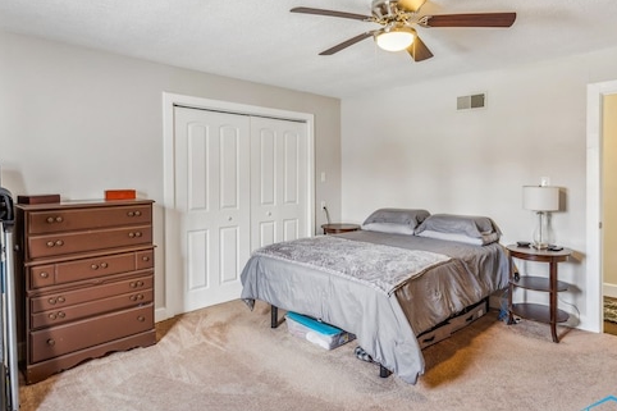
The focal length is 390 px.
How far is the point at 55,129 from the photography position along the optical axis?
118 inches

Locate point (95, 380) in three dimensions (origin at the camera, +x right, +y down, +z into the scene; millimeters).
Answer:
(-1387, 1135, 2628)

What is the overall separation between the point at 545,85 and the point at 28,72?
4.28m

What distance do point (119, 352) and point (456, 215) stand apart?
127 inches

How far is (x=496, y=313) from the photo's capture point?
3.77 m

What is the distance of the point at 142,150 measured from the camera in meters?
3.50

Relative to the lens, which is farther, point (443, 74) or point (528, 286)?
point (443, 74)

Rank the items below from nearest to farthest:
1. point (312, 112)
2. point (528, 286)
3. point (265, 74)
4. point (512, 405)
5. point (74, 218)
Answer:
point (512, 405) → point (74, 218) → point (528, 286) → point (265, 74) → point (312, 112)

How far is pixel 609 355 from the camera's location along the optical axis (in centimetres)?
287

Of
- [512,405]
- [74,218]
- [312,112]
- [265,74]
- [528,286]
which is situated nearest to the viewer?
[512,405]

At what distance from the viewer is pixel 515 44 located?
3044mm

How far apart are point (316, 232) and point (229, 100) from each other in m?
2.01

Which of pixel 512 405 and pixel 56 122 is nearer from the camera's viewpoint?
pixel 512 405

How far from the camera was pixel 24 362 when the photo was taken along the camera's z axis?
2.76m

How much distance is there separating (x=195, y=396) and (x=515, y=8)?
312 centimetres

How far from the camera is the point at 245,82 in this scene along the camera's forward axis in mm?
4181

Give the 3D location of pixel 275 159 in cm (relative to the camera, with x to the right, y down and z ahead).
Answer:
(-38, -55, 460)

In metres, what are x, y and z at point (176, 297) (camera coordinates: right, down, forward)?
(-1.27, 0.87, 3.81)

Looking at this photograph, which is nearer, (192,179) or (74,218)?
(74,218)

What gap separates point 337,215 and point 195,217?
2.10 m

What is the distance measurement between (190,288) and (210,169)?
120 centimetres

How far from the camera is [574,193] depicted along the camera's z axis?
3396 millimetres

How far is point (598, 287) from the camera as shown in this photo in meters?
3.29
